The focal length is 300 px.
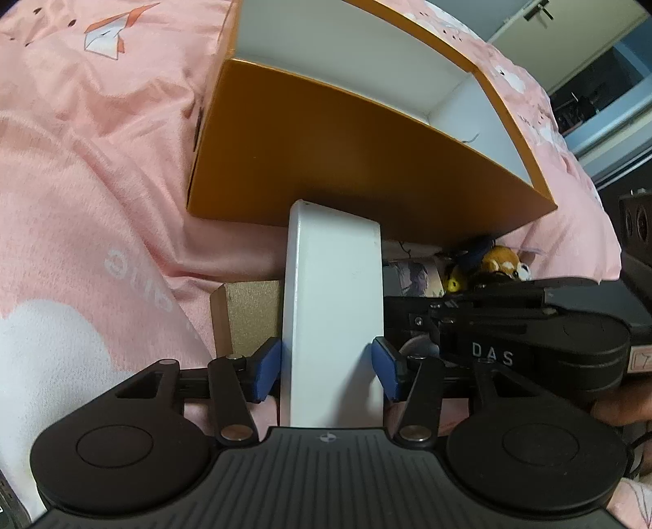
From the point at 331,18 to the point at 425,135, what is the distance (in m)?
0.213

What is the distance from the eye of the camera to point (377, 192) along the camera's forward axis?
0.601 feet

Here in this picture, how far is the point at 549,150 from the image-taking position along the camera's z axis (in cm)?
44.4

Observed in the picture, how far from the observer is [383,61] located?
287 mm

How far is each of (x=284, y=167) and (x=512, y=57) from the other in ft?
7.821

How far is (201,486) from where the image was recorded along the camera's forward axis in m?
0.042

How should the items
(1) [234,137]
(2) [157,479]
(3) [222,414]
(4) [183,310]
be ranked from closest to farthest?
(2) [157,479] → (3) [222,414] → (1) [234,137] → (4) [183,310]

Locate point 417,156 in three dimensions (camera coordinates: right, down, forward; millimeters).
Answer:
(49, -62, 151)

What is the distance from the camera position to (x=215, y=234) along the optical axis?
188 millimetres

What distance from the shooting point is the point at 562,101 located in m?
2.799

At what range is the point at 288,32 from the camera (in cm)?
24.0

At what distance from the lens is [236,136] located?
0.411 ft

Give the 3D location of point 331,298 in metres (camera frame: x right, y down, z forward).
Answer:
(0.002, 0.014, 0.155)

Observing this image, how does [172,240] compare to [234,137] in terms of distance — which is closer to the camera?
[234,137]

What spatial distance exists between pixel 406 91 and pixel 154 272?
359 millimetres

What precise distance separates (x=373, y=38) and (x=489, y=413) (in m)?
0.346

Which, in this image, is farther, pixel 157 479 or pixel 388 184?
pixel 388 184

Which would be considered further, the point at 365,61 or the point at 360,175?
the point at 365,61

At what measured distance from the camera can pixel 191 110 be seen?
0.196 m

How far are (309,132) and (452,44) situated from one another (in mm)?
667

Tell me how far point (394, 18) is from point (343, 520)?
0.365m

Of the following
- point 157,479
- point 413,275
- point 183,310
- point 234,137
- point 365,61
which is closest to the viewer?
point 157,479

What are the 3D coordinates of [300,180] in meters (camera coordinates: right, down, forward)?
(-0.015, -0.050, 0.164)
